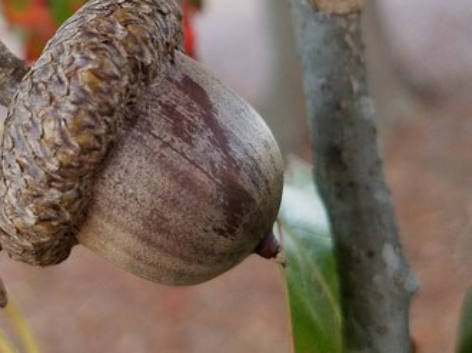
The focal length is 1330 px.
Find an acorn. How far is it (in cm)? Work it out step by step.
Pixel: (133, 153)
Endpoints: (27, 73), (279, 256)
Size in the image = √((279 − 27)² + (256 − 73)²) = 311 px
True size ≈ 2.5 cm
Distance from the camera = focal length × true size ÷ size in the image = 1330 × 2.5 ÷ 311 = 10.7 cm
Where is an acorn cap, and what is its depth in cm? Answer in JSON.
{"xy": [75, 119], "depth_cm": 10.4}
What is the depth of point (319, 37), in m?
0.119
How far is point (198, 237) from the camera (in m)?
0.103
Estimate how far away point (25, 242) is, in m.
0.105
